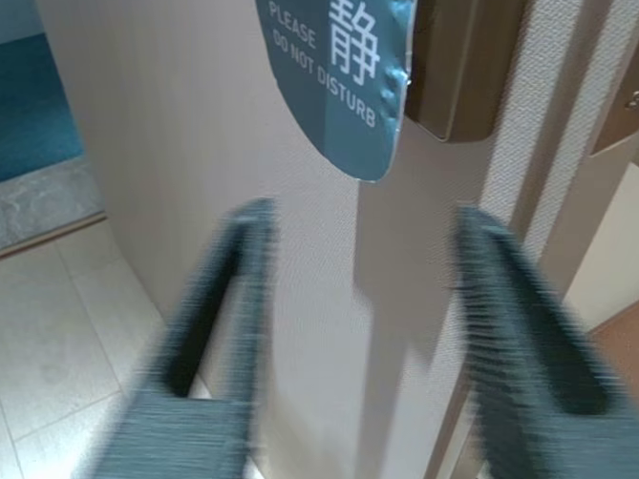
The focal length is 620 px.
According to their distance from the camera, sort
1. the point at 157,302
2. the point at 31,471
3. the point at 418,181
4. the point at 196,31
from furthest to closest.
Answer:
1. the point at 157,302
2. the point at 31,471
3. the point at 196,31
4. the point at 418,181

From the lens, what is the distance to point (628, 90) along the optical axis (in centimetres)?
20.7

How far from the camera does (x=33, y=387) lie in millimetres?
1088

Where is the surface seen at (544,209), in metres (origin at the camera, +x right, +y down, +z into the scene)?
(0.089, -0.012, 0.244)

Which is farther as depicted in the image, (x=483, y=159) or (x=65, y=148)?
(x=65, y=148)

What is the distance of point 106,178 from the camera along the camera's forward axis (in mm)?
1091

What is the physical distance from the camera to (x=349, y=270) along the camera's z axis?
41.0 centimetres

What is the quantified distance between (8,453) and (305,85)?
1031 mm

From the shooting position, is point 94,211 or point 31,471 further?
point 94,211

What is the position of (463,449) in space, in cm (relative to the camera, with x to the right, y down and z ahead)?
(9.5, 13.9, 40.3)

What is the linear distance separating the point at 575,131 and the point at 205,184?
42.8 cm

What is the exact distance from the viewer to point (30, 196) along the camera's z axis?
1.401 m

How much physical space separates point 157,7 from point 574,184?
38.7cm

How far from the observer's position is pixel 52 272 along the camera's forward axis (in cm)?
126.1

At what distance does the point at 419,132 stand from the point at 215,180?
1.065 ft

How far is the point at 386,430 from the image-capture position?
483 millimetres

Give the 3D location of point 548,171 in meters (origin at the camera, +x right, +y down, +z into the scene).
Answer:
(0.086, -0.025, 0.233)

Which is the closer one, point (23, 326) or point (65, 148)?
point (23, 326)

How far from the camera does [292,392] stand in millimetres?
658

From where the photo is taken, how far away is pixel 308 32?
0.204 meters

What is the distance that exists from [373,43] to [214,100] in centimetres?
32.6

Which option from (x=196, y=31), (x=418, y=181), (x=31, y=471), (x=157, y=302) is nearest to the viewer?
(x=418, y=181)

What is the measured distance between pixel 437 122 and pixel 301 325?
0.332m
